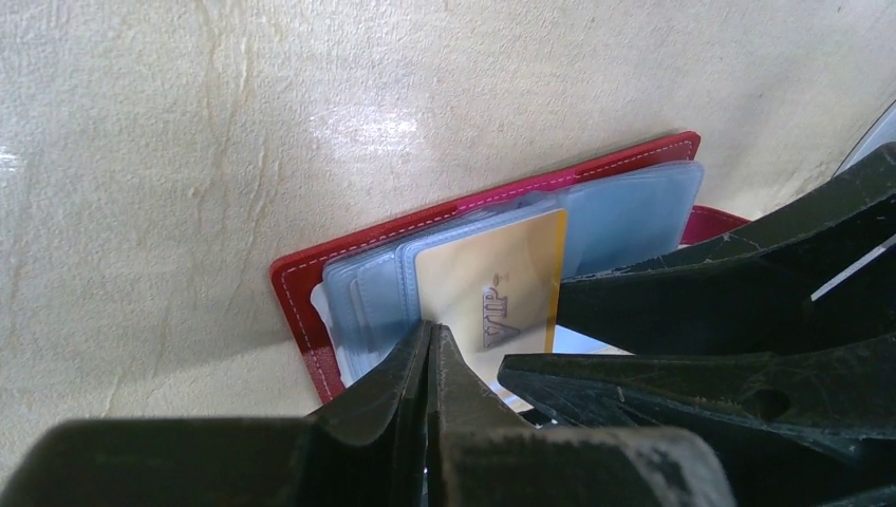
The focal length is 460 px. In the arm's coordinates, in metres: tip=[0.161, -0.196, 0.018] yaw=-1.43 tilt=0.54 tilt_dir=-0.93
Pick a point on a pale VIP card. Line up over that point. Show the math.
Pale VIP card: at (489, 274)
Where the gripper would land: (413, 306)
Error right in the image ~ 0.023 m
Error up in the image ~ 0.014 m
Image right, in the arm's axes = (cos(yaw), sin(yaw)) = (cos(-1.43), sin(-1.43)) = (0.140, -0.990)
Image up, in the arm's axes = (-sin(yaw), cos(yaw)) = (0.990, 0.140)
Move = error right * image right + error up * image up = 0.023 * (0.140, -0.990) + 0.014 * (0.990, 0.140) = (0.017, -0.021) m
Goal = tip + move = (0.161, -0.196) + (0.017, -0.021) = (0.178, -0.217) m
Distance to move = sqrt(0.017**2 + (-0.021)**2) = 0.027 m
Lined up before the move (within 0.02 m)? 0.027 >= 0.02, so no
